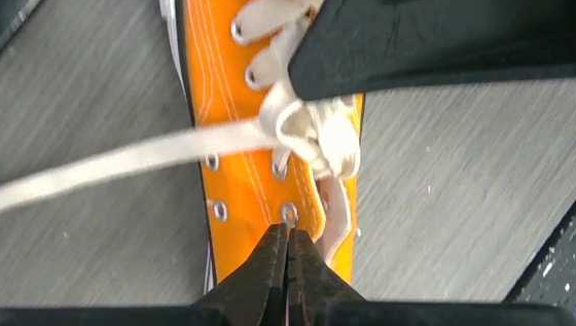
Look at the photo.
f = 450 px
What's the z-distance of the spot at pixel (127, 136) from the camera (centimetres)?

19.5 centimetres

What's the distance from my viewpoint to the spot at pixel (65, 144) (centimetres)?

18.8 centimetres

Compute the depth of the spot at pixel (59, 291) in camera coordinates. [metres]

0.198 metres

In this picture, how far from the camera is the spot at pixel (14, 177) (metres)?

0.183 metres

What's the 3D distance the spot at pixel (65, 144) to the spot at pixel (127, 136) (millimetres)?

25 millimetres

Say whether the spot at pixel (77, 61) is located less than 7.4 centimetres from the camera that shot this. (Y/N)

N

